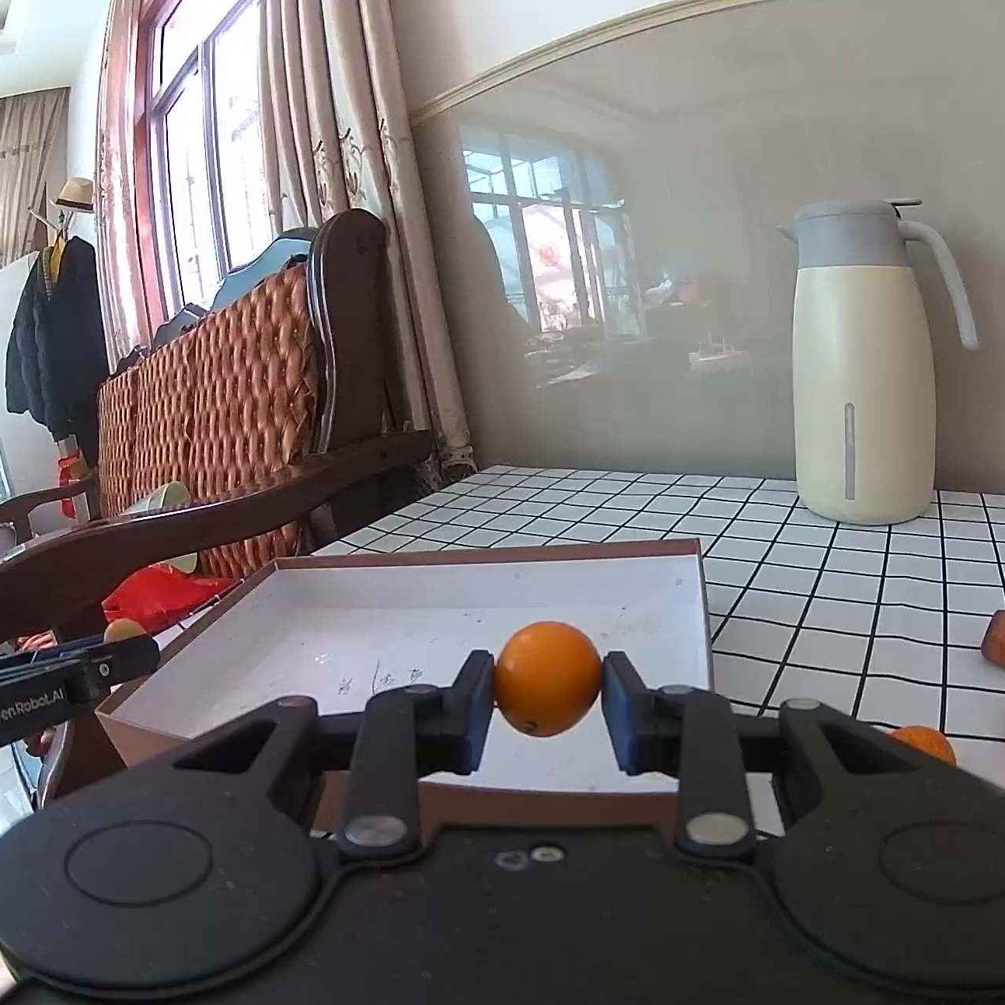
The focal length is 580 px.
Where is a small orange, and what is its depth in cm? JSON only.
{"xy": [547, 675], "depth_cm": 12.2}
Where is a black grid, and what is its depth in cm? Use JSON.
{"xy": [863, 619], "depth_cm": 32.1}
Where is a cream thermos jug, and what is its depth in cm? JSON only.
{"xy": [863, 356], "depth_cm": 39.4}
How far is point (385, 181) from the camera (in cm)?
70.9
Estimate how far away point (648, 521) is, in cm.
52.7
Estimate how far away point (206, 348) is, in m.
0.93
